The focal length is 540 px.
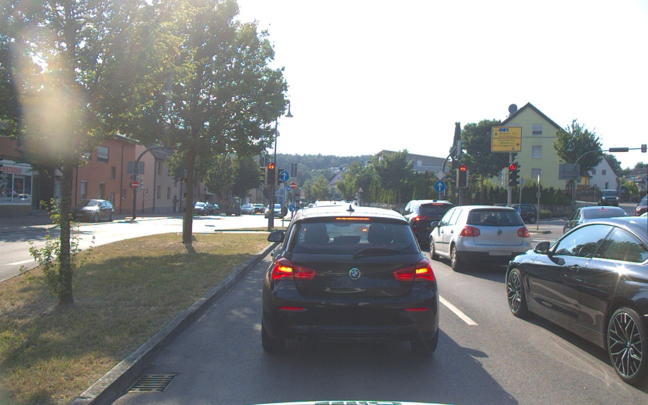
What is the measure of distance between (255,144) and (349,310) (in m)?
12.9

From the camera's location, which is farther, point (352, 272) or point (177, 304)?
point (177, 304)

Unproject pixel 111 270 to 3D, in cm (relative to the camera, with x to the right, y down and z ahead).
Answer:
(-428, 133, 1069)

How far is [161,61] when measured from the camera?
6513 millimetres

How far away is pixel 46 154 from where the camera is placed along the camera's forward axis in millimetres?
31236

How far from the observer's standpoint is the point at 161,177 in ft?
206

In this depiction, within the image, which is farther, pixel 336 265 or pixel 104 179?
pixel 104 179

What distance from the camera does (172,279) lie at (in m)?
9.53

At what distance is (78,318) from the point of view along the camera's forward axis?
248 inches

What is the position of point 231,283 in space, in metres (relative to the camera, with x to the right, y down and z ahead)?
(-1.71, 1.40, 9.51)

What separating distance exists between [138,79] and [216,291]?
3391 millimetres

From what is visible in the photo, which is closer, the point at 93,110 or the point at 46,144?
the point at 93,110

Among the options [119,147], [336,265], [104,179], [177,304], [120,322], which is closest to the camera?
[336,265]

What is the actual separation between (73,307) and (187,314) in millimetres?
1434

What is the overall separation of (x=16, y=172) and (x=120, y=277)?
99.8ft

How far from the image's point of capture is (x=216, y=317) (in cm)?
715

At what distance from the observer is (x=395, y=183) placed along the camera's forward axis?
61.7 m

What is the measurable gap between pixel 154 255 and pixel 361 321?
32.7ft

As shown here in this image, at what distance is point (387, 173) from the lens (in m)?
61.2

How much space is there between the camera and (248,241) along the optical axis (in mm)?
19837

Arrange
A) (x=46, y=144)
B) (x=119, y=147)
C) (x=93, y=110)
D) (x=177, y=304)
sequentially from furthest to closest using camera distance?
(x=119, y=147) → (x=46, y=144) → (x=177, y=304) → (x=93, y=110)

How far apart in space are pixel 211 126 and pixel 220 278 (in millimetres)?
6468

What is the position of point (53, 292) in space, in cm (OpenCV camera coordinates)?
(-402, 130, 796)
